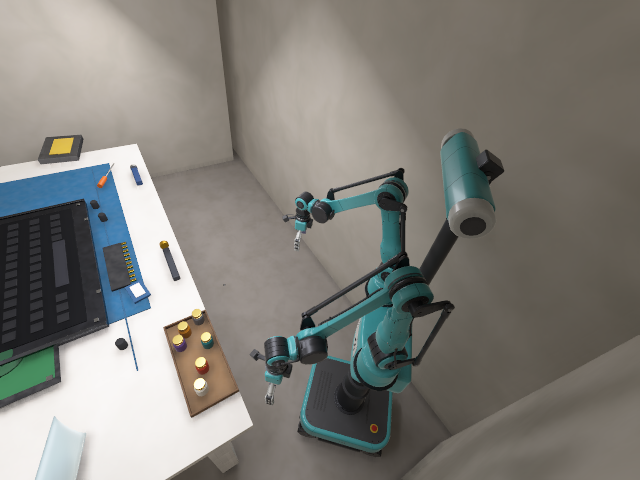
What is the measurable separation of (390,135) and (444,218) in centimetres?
53.5

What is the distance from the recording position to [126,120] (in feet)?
10.132

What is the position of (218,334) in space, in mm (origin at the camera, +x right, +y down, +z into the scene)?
(-792, 738, 2380)

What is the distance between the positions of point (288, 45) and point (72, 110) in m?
2.141

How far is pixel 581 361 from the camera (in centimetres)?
118.8

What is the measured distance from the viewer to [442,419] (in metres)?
2.100

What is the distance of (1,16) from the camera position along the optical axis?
7.314 feet

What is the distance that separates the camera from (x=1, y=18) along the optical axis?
2.235 m

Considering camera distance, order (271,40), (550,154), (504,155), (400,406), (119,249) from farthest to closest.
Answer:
1. (271,40)
2. (400,406)
3. (119,249)
4. (504,155)
5. (550,154)

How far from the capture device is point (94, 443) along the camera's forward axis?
48.92 inches

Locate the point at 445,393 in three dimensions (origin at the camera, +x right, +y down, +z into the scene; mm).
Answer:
(814, 996, 1979)

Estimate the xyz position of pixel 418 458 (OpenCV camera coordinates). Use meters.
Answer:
(0.631, 1.399, 1.953)

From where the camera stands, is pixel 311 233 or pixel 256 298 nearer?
pixel 256 298

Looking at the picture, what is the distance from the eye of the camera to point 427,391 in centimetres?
214.4

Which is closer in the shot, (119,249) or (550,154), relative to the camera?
(550,154)

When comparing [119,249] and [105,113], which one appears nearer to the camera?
[119,249]

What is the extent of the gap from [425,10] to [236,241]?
94.90 inches

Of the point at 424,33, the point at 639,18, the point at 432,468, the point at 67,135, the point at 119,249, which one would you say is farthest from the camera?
the point at 67,135

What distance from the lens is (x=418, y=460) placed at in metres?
1.945

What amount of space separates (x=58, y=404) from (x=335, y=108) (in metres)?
2.109

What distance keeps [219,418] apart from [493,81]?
1.770 meters

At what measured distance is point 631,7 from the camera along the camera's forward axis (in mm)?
793

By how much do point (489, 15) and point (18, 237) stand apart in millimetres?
2666
